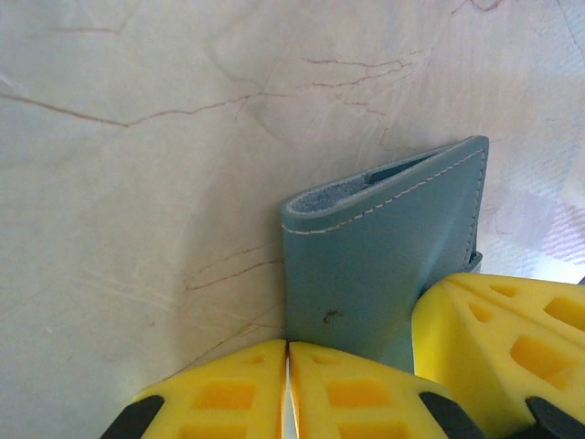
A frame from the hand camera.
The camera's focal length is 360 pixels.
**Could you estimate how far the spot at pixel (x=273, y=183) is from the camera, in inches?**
2.9

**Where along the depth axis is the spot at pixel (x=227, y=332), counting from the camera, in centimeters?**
7.8

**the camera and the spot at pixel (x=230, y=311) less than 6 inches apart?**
Yes

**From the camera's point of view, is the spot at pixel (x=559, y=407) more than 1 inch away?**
Yes

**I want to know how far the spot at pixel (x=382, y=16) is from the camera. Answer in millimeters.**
77

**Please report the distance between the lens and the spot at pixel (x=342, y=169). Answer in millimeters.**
85

